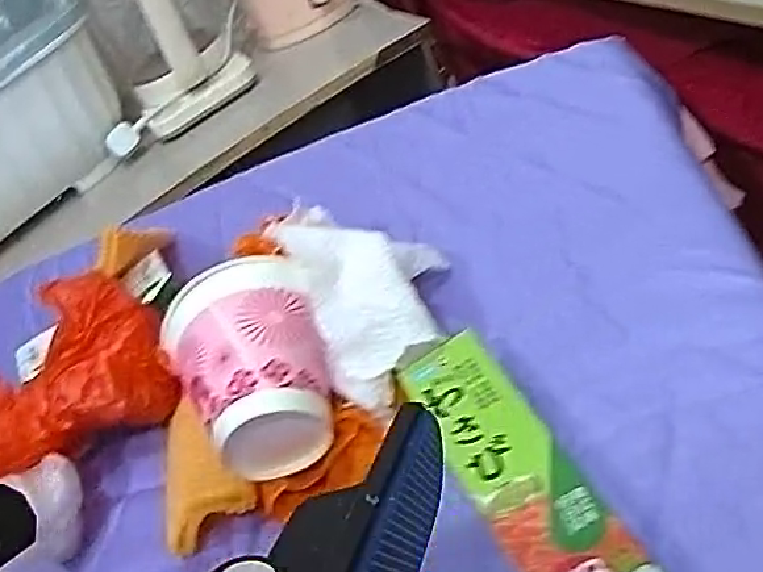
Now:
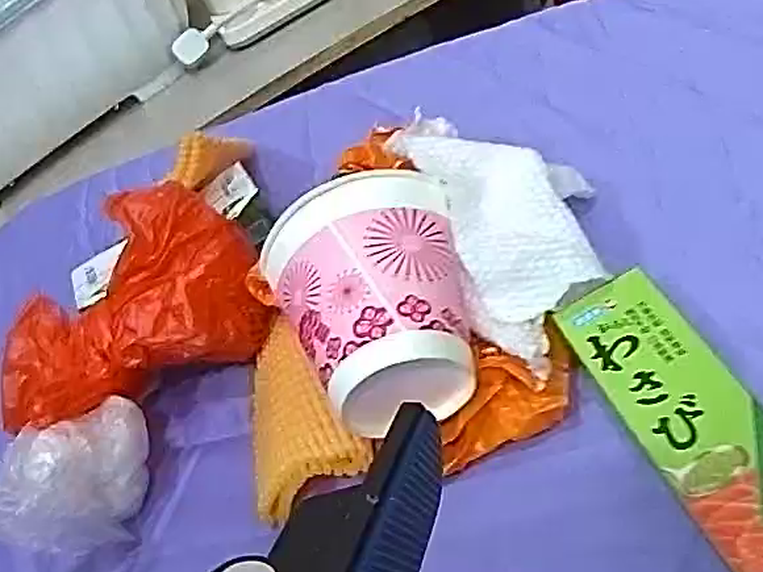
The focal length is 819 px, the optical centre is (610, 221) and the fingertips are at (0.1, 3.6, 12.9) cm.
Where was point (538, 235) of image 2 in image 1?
[382, 306]
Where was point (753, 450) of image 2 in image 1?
[546, 479]
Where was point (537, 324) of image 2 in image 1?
[382, 380]
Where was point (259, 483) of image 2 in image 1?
[169, 524]
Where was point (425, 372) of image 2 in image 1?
[284, 423]
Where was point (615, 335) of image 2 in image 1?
[444, 388]
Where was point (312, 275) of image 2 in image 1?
[199, 346]
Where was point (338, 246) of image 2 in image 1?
[217, 322]
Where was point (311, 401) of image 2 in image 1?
[205, 452]
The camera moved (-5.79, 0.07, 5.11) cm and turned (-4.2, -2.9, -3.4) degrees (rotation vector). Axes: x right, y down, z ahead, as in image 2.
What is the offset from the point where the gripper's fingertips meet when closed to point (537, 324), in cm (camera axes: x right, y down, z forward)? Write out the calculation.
Same point in image 1: (382, 380)
Lens distortion: too large to triangulate
Depth by eye ≈ 29.9 cm
Right of the camera = (x − centre x) × depth ÷ focal length = (537 − 610) × 29.9 ÷ 819 = -2.7 cm
Down from the camera = (y − centre y) × depth ÷ focal length = (324 − 221) × 29.9 ÷ 819 = 3.8 cm
From the fingertips = (right, down, depth) − fingertips = (-2.7, 3.8, 29.9) − (0.1, 3.6, 12.9) = (-2.8, 0.2, 17.0) cm
Between the fingers? no
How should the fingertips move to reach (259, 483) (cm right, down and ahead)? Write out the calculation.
Same point in image 1: (169, 524)
Lens distortion: too large to triangulate
Depth by eye ≈ 29.0 cm
Right of the camera ≈ -13.9 cm
Down from the camera ≈ 10.3 cm
From the fingertips = (right, down, depth) − fingertips = (-13.9, 10.3, 29.0) − (0.1, 3.6, 12.9) = (-14.0, 6.7, 16.1) cm
Between the fingers? no
